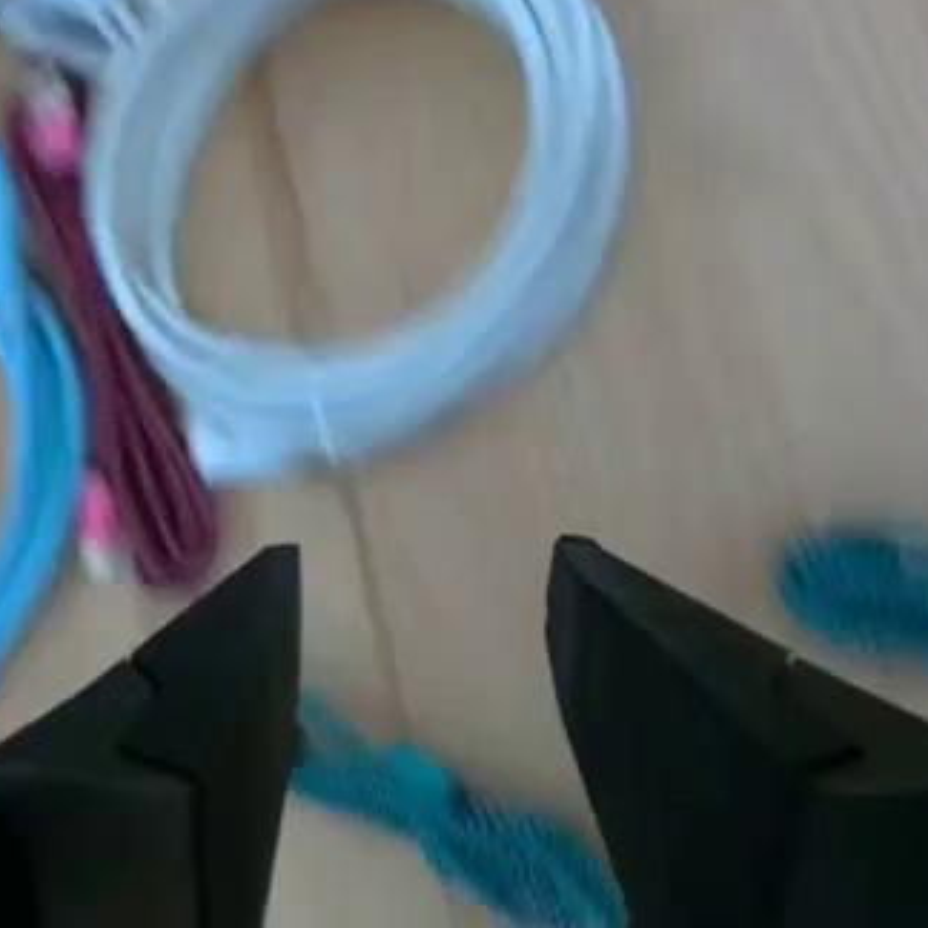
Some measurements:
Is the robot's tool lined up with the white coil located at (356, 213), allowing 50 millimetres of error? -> Yes
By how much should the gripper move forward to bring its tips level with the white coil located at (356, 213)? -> About 13.9 centimetres
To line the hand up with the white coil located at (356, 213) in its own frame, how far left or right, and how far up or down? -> Left by 0.4 centimetres and up by 2.2 centimetres
